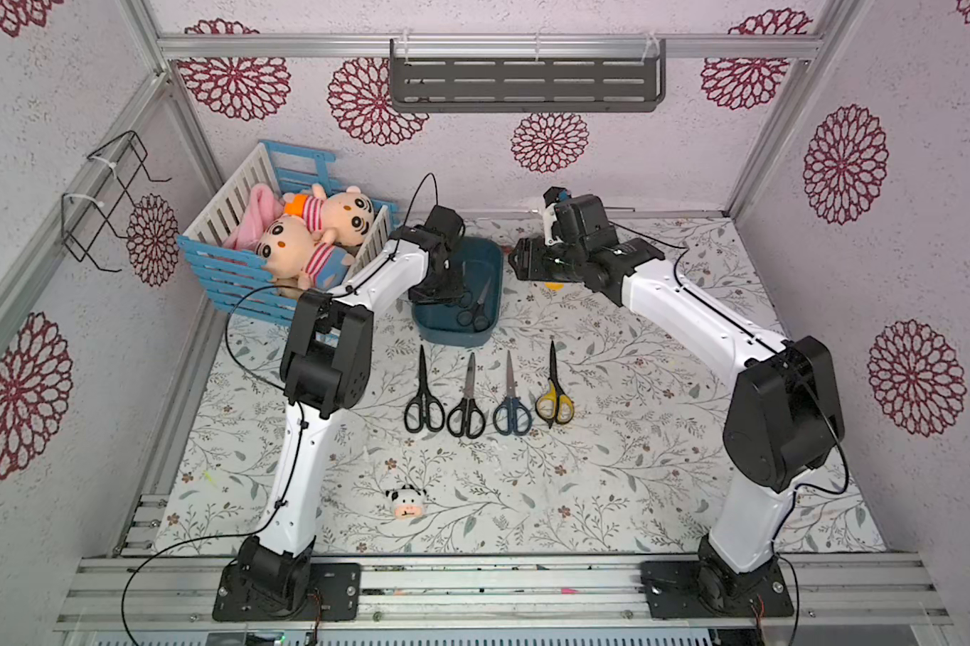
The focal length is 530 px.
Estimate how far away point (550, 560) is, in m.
0.789
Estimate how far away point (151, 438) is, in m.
0.956
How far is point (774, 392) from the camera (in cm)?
47.5
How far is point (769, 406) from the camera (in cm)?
47.5
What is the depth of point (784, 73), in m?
1.039
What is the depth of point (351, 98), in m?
1.068
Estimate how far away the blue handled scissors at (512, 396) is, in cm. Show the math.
Edge pixels: (512, 359), (512, 433)
Real span: about 13.6 cm
Span in pixels = 433 - 359 = 74 px
Depth = focal length * real span / span in pixels = 530 * 13.6 / 74 = 97.4 cm
